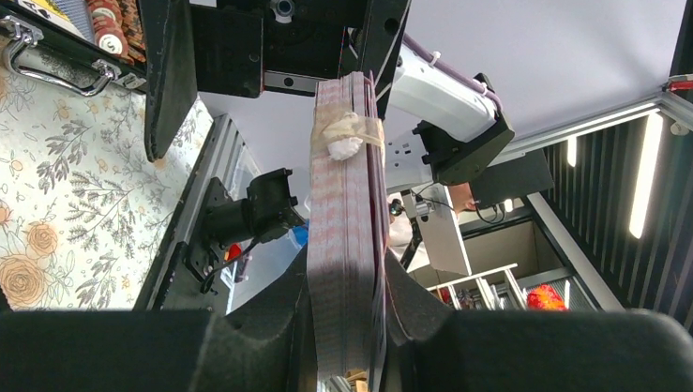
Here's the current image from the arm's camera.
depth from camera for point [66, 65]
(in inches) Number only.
16.9
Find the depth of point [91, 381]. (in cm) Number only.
3.1
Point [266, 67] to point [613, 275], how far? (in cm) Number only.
450.5
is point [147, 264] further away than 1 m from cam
no
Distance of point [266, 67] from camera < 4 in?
no
